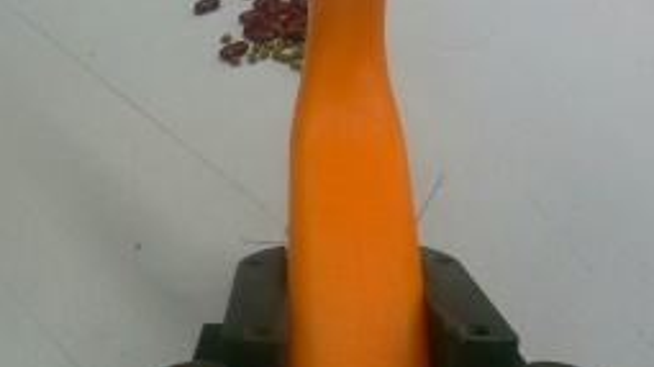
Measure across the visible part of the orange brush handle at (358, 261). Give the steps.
Real size ≈ 2.2 cm
Endpoints: (291, 261), (419, 261)
Apparent size = 419 - 291 = 128 px
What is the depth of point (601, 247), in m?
0.225
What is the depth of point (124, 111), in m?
0.251
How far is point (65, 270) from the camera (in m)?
0.207
